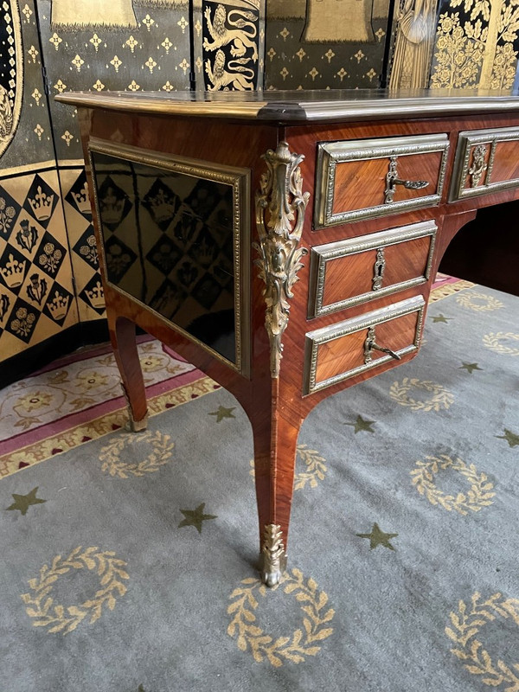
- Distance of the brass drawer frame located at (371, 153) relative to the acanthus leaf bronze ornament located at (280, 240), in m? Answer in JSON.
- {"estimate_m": 0.22}
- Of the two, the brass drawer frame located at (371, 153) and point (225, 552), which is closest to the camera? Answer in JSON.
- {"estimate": "brass drawer frame located at (371, 153)"}
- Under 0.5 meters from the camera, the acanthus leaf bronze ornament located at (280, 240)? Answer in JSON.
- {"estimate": false}
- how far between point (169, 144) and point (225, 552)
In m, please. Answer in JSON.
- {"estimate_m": 0.79}
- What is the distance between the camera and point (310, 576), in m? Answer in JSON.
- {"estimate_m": 1.42}
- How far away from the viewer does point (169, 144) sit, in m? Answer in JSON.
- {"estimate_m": 1.25}
